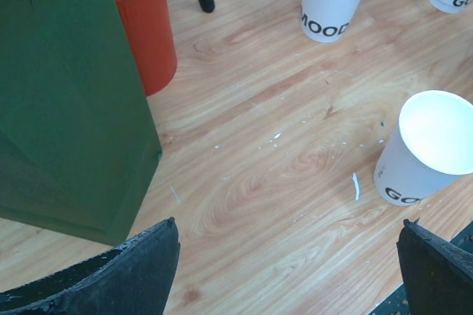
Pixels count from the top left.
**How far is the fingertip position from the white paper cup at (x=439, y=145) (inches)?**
about 9.6 in

